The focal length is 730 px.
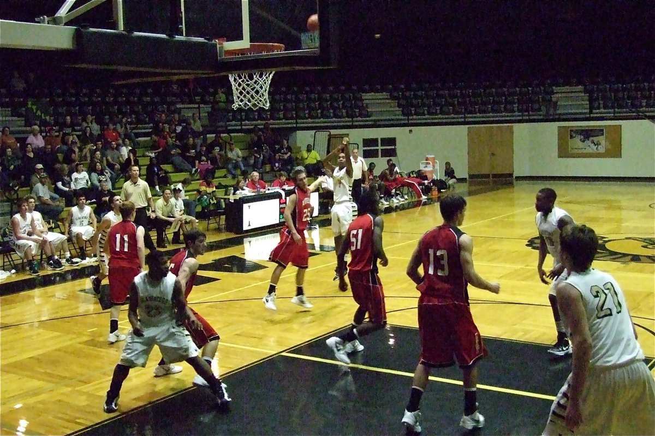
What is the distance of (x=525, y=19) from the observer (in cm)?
2491

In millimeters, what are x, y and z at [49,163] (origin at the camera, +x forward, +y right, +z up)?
(15891, -6082, 1194)

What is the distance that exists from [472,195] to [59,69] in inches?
495

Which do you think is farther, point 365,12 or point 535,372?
point 365,12

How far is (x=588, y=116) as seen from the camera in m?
27.0

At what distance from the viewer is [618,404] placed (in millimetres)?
3312

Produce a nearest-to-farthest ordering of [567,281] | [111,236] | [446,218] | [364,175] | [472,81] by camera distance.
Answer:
[567,281], [446,218], [111,236], [364,175], [472,81]

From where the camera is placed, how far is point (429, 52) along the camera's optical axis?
1078 inches

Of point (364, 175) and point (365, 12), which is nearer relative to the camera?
point (364, 175)

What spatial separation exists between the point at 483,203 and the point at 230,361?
47.0 ft

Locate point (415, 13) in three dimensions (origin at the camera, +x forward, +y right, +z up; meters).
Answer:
(24.30, 2.93, 6.83)

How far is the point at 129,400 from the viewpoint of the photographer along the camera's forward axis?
233 inches

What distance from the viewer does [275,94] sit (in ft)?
86.5

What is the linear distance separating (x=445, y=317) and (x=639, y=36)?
23814 millimetres

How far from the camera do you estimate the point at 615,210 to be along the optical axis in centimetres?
1761

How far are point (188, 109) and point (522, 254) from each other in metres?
14.2

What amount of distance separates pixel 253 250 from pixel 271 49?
242 inches

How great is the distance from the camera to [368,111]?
2850cm

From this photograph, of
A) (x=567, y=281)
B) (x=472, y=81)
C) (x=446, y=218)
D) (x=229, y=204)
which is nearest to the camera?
(x=567, y=281)

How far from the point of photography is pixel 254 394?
5930 millimetres

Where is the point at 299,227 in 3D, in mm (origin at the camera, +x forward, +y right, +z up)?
(8945, -346, -121)

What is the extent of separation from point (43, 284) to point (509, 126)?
2124cm

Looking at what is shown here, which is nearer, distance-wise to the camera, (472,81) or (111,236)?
(111,236)
